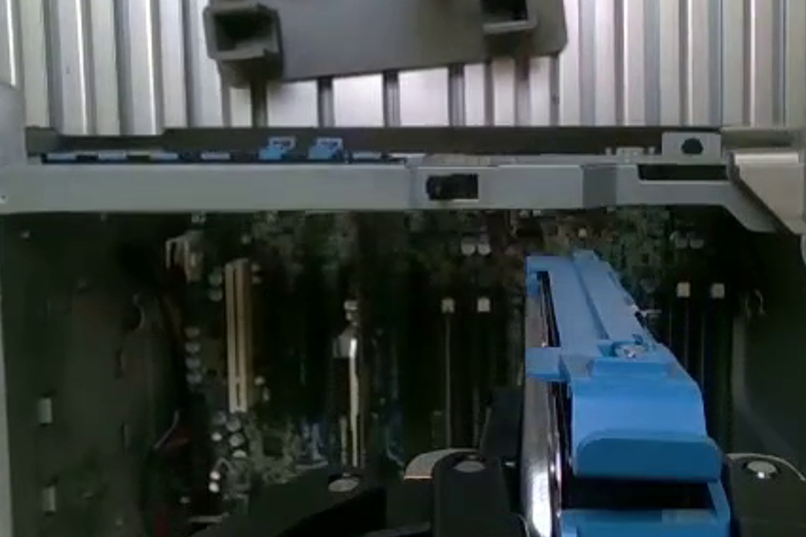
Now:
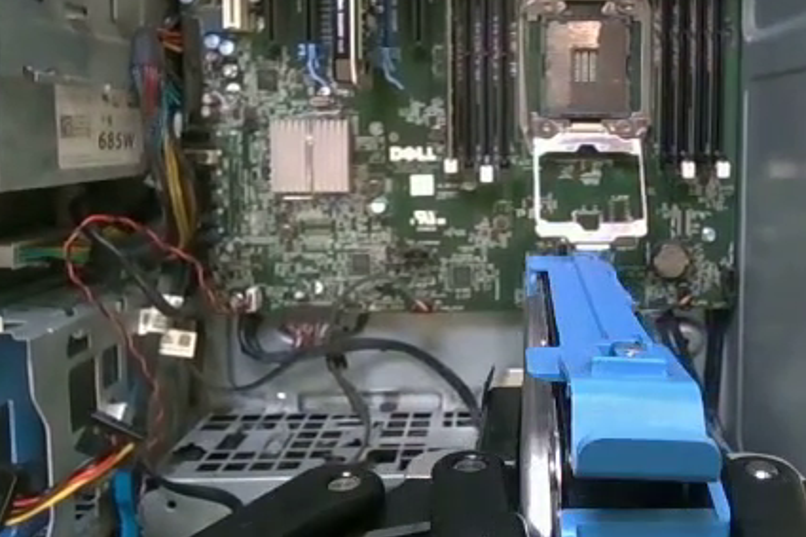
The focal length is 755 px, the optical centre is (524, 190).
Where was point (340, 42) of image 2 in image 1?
hidden
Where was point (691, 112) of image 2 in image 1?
hidden
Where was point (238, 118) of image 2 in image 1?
[244, 482]
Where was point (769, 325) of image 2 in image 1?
out of view
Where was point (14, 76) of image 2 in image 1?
out of view
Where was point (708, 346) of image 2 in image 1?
out of view
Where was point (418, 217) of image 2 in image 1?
out of view
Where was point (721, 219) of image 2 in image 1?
out of view
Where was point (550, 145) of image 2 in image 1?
hidden
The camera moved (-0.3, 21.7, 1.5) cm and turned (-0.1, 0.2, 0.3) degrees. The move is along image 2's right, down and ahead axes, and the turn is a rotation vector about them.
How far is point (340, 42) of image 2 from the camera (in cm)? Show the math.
Match in image 1: hidden, so can't triangulate
Depth by eye ≈ 36.4 cm
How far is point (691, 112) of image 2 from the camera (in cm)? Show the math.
Match in image 1: hidden, so can't triangulate
Depth by eye ≈ 44.5 cm
